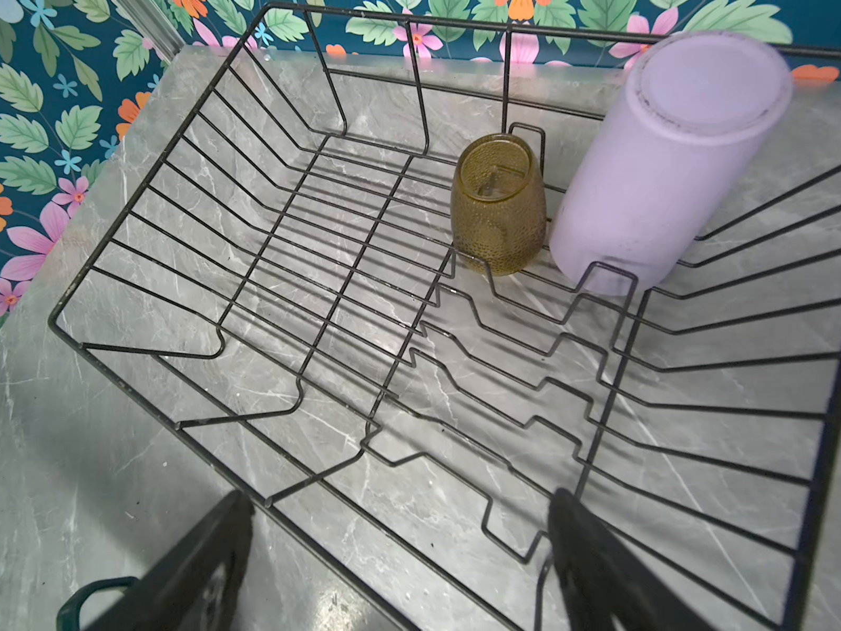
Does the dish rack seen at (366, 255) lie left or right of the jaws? Going by the photo, left.
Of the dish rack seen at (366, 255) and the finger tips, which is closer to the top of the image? The dish rack seen at (366, 255) is closer to the top edge than the finger tips.
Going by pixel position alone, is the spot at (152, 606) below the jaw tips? Yep.
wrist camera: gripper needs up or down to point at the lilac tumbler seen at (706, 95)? Up in the wrist-cam view.
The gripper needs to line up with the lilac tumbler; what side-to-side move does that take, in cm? It comes to 13.4 centimeters right.
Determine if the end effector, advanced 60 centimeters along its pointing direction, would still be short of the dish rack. Nope.
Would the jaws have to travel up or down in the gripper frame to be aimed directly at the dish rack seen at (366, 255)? Move down.
